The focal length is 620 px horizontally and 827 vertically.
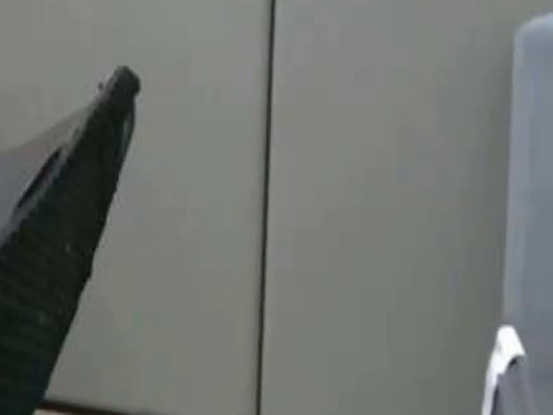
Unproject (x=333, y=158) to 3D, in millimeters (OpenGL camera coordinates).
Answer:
(92, 59, -982)

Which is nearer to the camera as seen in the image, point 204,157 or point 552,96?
point 552,96

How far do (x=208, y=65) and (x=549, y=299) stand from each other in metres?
0.590

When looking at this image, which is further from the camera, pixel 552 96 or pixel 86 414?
pixel 86 414

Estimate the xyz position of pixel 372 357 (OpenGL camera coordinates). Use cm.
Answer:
(15.7, -17.9, -100.6)

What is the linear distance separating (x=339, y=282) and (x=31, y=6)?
0.633 meters

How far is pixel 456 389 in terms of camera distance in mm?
976

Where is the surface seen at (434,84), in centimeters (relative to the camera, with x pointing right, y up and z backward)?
(24.5, 14.2, -92.5)

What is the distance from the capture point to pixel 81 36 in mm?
1075

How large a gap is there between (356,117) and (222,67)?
22.8cm

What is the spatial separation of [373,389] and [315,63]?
15.85 inches

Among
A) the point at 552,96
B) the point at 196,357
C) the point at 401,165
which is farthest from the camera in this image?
the point at 196,357

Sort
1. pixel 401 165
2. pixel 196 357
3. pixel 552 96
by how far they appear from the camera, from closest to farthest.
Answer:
1. pixel 552 96
2. pixel 401 165
3. pixel 196 357

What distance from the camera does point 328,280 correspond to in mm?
1009

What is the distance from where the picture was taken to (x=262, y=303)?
3.428 feet

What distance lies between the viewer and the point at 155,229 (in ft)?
3.543

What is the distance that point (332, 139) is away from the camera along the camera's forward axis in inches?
38.54

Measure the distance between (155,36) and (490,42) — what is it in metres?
0.543

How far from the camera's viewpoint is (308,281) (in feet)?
3.342

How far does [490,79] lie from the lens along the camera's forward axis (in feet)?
2.961

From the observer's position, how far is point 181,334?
1090 millimetres

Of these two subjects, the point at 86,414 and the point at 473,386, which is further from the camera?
the point at 86,414

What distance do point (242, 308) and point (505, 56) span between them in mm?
521
